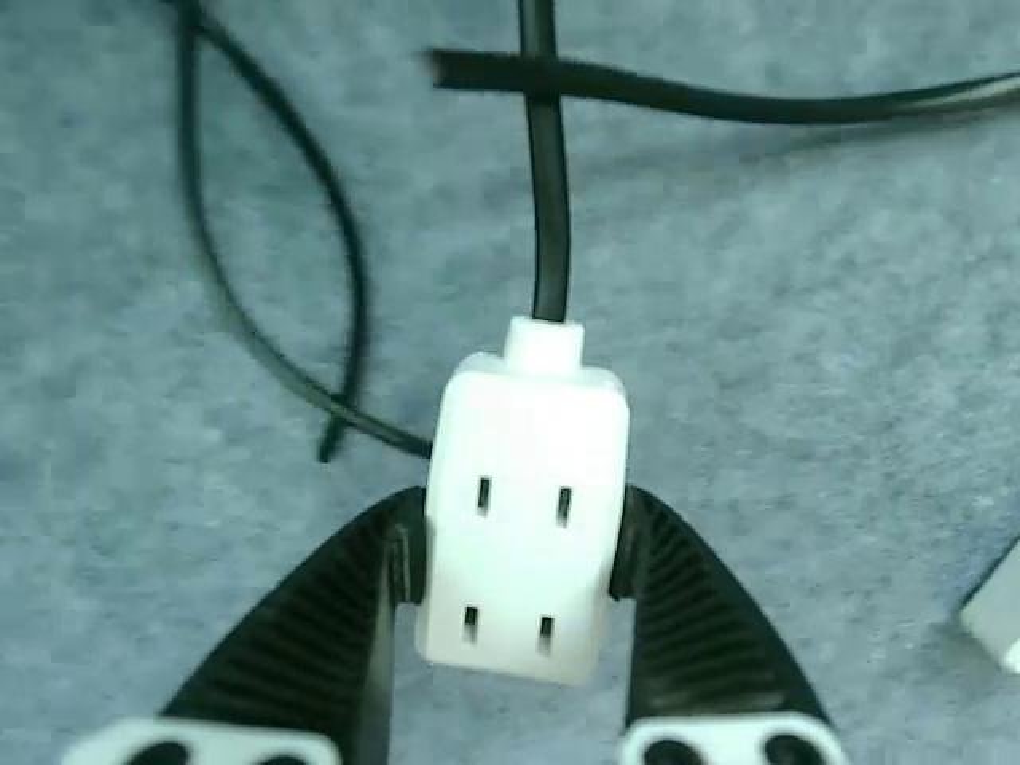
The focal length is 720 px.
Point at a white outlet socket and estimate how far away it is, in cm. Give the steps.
Position in the image: (525, 462)
Edge pixels: (499, 673), (549, 322)
Span in pixels = √((549 - 499)² + (673 - 322)²) = 355 px
Physical span ≈ 5.6 cm
Distance = focal length × physical span / span in pixels = 720 × 5.6 / 355 = 11.4 cm
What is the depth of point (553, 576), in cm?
11.2
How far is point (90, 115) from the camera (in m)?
0.141
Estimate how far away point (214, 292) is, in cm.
15.6
